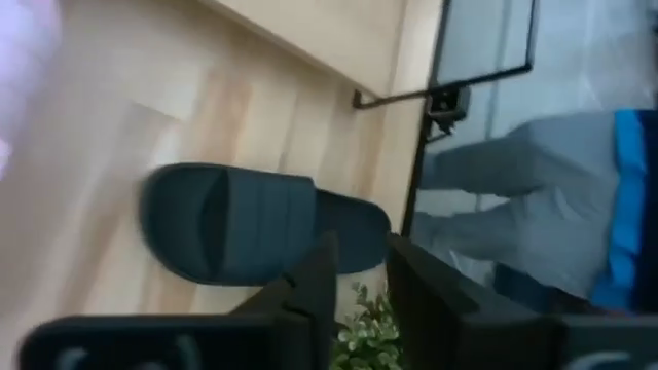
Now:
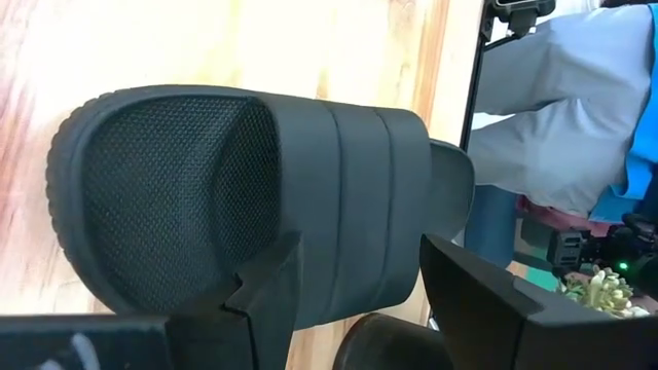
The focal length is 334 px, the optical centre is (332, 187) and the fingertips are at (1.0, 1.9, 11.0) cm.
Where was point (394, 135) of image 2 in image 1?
[290, 187]
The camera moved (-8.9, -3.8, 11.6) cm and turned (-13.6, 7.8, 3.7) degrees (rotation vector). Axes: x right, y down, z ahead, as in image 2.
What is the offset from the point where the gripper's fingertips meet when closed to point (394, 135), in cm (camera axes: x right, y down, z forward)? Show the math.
In image 1: (290, 187)
Lens distortion: small
With the camera's turn undone = (290, 187) rotated by (13.6, -7.8, -3.7) degrees = (238, 109)
Disparity in x = 238 − 394 = -156 px
Pixels from centre = 238 − 332 = -94 px
Depth = (focal length × move right − pixels from centre × move ahead) / disparity = (334 × (-8.9) − (-94) × 11.6) / (-156) = (-2972.6 − (-1090.4)) / (-156) = -1882.2 / (-156) = 12.1 cm
Right of the camera = (x − centre x) × depth / focal length = (394 − 332) × 12.1 / 334 = 2.2 cm
Down from the camera = (y − centre y) × depth / focal length = (135 − 187) × 12.1 / 334 = -1.9 cm
Offset = (right, down, depth) − fingertips = (2.2, -1.9, 12.1) − (1.0, 1.9, 11.0) = (1.2, -3.8, 1.1) cm
Between the fingers? no
